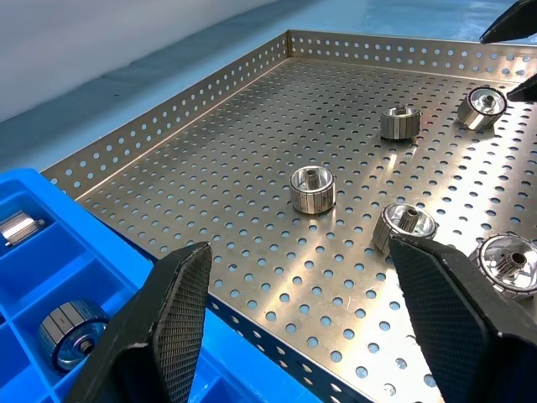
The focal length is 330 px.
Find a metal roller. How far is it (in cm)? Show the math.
Pixel: (312, 182)
Edge pixels: (312, 165), (312, 213)
Apparent span = 213 - 165 = 48 px
Actual span ≈ 4.1 cm
Distance from the camera = focal length · actual span / apparent span = 330 · 4.1 / 48 = 28.2 cm
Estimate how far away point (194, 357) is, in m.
0.09
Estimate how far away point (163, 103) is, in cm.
38.4
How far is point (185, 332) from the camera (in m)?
0.08
